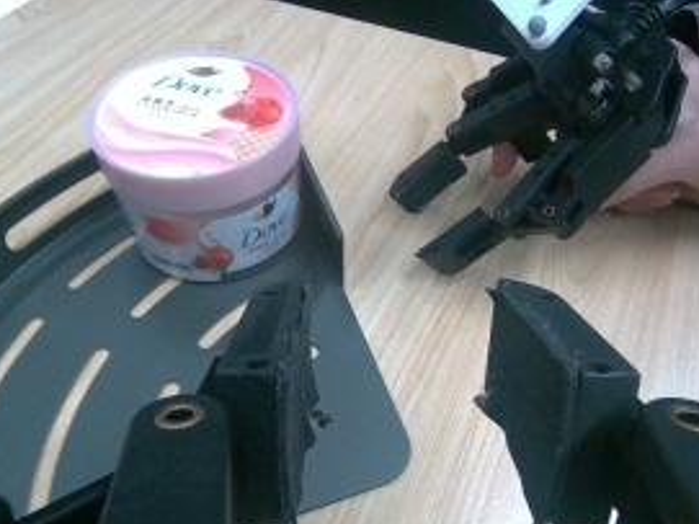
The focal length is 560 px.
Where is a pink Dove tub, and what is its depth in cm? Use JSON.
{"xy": [192, 117], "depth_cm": 25.3}
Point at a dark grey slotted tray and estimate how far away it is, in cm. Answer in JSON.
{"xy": [83, 334], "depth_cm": 26.9}
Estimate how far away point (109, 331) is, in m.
0.270
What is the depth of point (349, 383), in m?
0.255
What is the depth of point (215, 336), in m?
0.269
